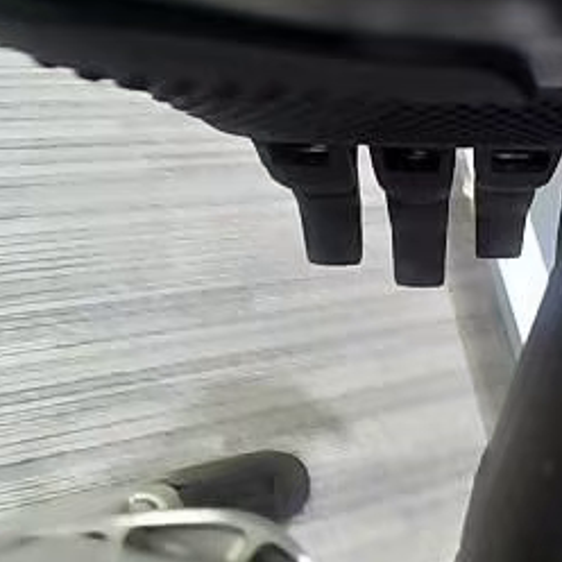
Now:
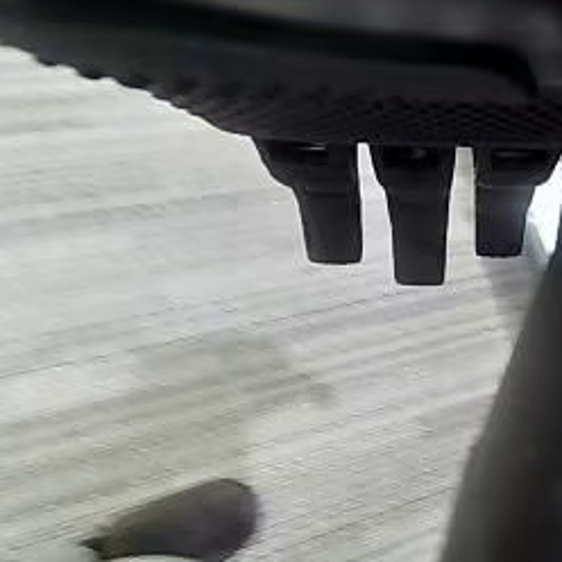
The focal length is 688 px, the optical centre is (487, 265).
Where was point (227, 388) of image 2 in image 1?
[144, 164]
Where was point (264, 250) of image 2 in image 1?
hidden
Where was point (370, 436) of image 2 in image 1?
[278, 229]
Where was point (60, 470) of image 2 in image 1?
out of view
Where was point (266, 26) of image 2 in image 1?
on the gripper
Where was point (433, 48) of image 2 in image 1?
on the gripper
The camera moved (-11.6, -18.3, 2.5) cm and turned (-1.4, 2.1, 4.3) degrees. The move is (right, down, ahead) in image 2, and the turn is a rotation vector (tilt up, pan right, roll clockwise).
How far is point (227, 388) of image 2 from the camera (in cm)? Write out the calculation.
Match in image 1: (144, 164)
Lens distortion: small
Without the rotation = (144, 164) rotated by (1.4, -2.1, -4.3) degrees = (103, 172)
Shift in y = 172 - 388 = -216 px
Pixels from centre = 172 - 265 = -93 px
Depth = (focal length * move down - pixels from centre * move ahead) / shift = (688 * (-18.3) - (-93) * 2.5) / (-216) = (-12590.4 - (-232.5)) / (-216) = -12357.9 / (-216) = 57.2 cm
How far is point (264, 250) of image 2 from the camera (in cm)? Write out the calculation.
Match in image 1: hidden, so can't triangulate
Estimated depth ~ 61.8 cm
